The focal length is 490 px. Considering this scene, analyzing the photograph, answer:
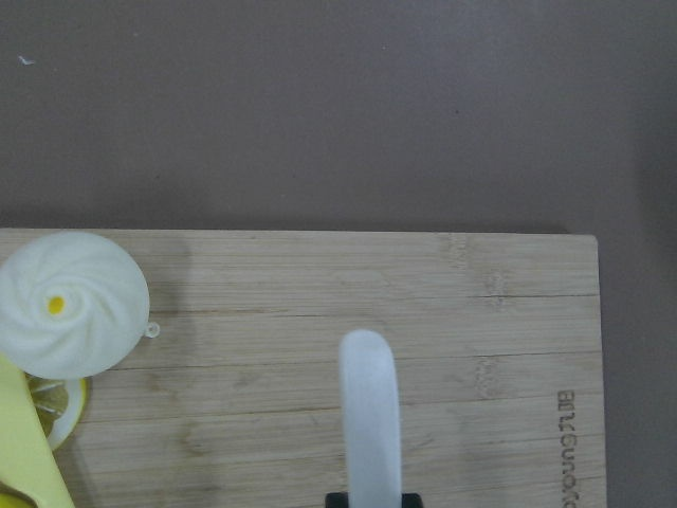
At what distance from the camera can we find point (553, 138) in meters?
0.290

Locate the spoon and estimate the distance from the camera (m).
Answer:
(368,407), 0.142 m

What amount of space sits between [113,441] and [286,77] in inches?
7.67

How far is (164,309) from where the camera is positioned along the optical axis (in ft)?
0.737

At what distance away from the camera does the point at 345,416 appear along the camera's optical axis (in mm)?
144

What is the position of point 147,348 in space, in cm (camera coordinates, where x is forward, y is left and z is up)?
(22.2, 8.6, -4.1)

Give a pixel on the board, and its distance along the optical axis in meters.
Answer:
(264, 286), 0.235 meters

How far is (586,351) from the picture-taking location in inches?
10.54

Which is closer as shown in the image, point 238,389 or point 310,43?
point 238,389

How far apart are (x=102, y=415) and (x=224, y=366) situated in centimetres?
5.6

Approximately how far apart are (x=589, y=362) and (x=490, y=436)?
70 millimetres

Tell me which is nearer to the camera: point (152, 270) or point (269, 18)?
point (152, 270)

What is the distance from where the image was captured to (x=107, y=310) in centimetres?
18.8

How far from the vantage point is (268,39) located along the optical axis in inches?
10.19

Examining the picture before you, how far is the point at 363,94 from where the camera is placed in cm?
26.8

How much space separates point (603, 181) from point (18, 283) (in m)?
0.304

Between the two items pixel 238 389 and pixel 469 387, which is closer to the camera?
pixel 238 389

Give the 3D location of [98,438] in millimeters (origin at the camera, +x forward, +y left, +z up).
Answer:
(215, 105, -80)

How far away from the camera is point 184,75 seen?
249 mm
